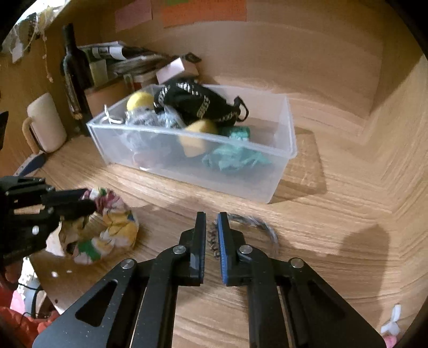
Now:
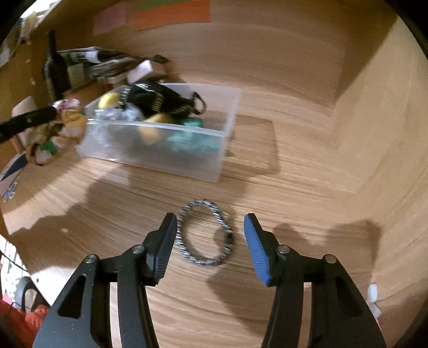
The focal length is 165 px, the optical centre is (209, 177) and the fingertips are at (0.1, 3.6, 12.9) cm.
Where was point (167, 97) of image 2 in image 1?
[212, 102]
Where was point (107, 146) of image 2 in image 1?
[138, 153]
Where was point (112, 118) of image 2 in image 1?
[146, 122]
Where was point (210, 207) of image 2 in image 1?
[264, 231]
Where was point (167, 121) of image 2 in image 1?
[212, 130]
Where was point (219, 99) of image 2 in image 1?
[262, 106]
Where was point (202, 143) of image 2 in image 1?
[251, 158]
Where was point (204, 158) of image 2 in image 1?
[254, 175]
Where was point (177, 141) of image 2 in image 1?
[225, 155]
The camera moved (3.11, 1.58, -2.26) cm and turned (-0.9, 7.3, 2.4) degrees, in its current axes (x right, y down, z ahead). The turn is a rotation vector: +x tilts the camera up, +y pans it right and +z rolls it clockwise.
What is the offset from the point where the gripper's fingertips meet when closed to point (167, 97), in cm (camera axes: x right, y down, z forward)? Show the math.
In image 1: (212, 102)
Lens distortion: too large to triangulate
Depth by eye ≈ 18.0 cm
Right of the camera ≈ -5.0 cm
Down from the camera ≈ -9.7 cm
Offset = (right, down, depth) - fingertips = (-5.0, -9.7, 18.0) - (0.1, 3.6, 12.9) = (-5.1, -13.3, 5.1) cm
Between the fingers? no
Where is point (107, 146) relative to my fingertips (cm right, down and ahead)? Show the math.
In image 1: (138, 153)
Lens distortion: too large to triangulate
Depth by eye ≈ 19.2 cm
Right of the camera ≈ -13.9 cm
Down from the camera ≈ -4.2 cm
Offset = (right, down, depth) - fingertips = (-13.9, -4.2, 19.2) - (0.1, 3.6, 12.9) = (-14.0, -7.8, 6.3) cm
Between the fingers? no
